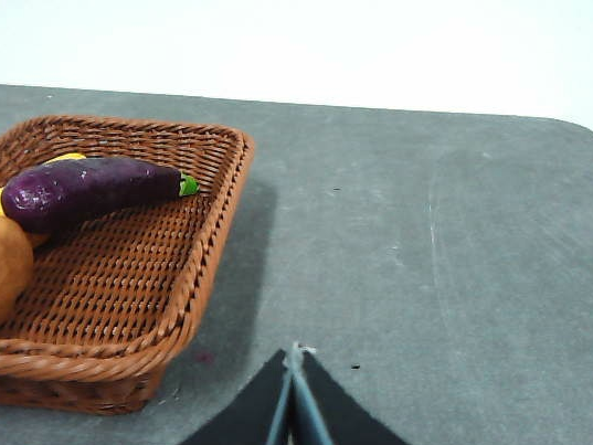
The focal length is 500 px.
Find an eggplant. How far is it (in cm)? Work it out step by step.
Pixel: (54, 195)
Opposite edges: (89, 158), (104, 213)
Size in the image = √((104 - 89)² + (213 - 158)²) = 57 px
Physical size ≈ 3.5 cm
Depth = focal length · physical size / size in the image = 500 · 3.5 / 57 = 30.7 cm
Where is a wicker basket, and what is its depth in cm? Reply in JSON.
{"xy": [110, 306], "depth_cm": 28.9}
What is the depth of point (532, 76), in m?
0.665
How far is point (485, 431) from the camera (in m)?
0.253
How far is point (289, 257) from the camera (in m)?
0.372
